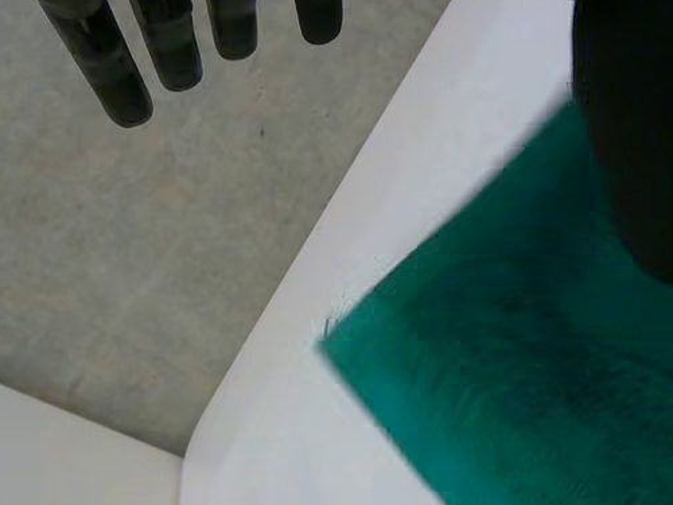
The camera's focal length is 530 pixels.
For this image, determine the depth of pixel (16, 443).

Approx. 18.6 inches

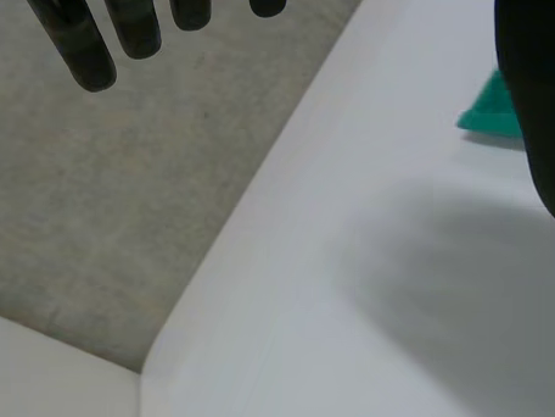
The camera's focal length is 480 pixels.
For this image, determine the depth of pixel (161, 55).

Approx. 23.8 inches

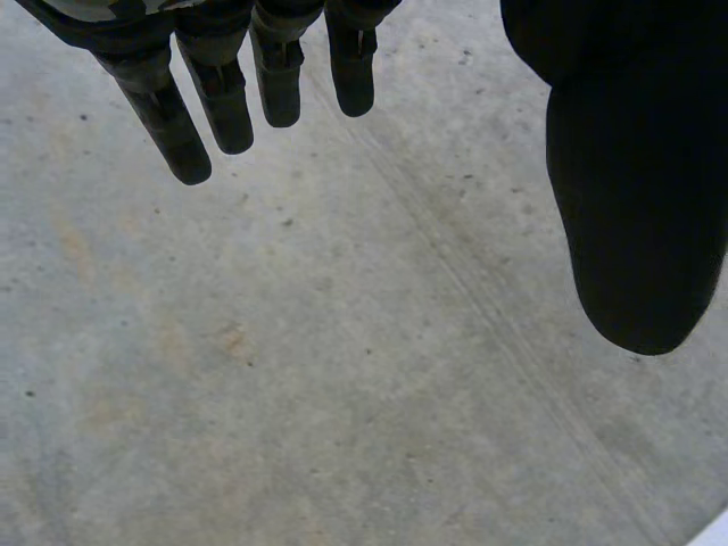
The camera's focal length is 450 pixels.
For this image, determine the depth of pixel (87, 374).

Approx. 17.7 inches

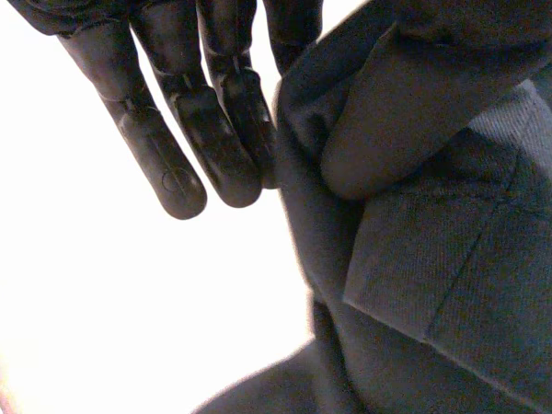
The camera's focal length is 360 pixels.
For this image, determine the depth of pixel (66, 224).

Approx. 22.7 inches

